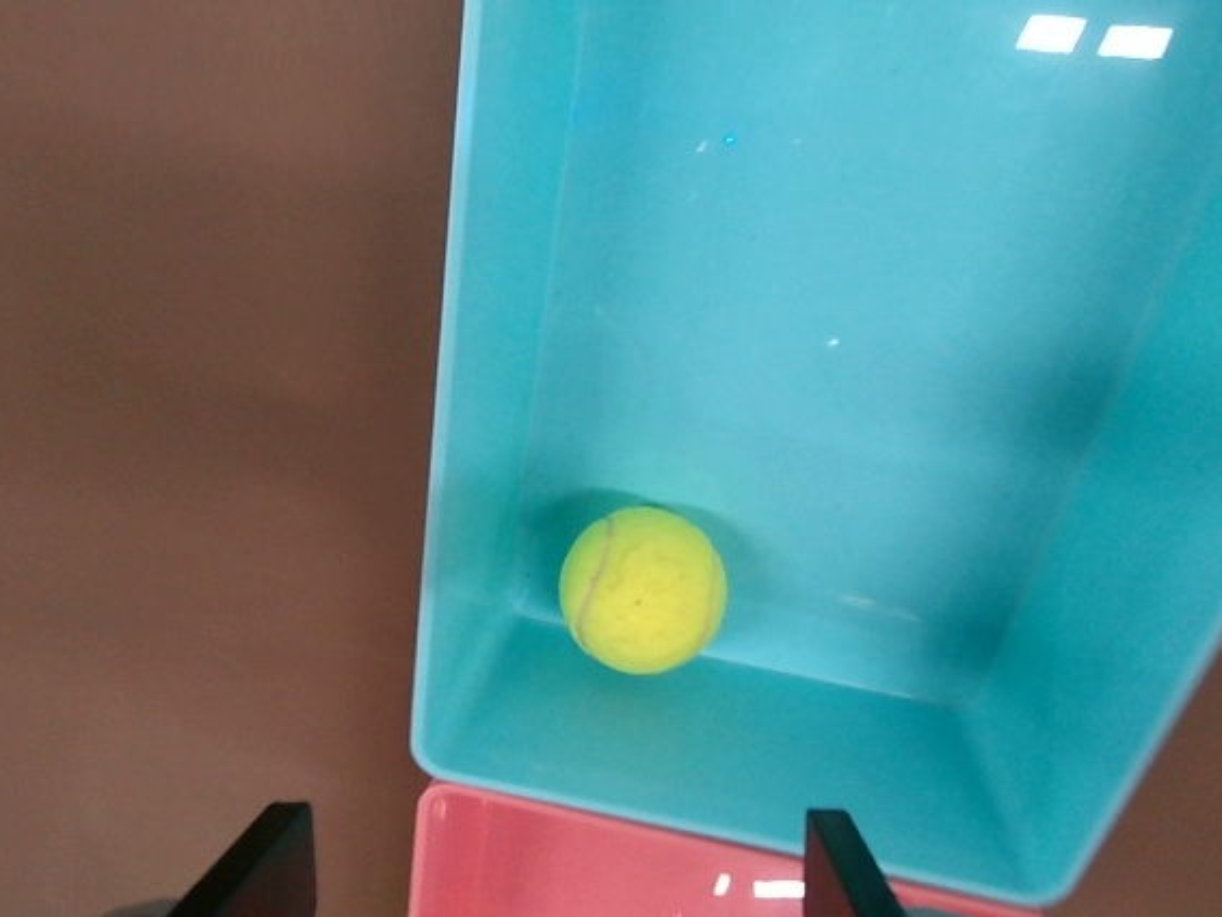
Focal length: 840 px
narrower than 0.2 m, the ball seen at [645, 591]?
yes
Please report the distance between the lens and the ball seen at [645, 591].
30.8 cm or so.
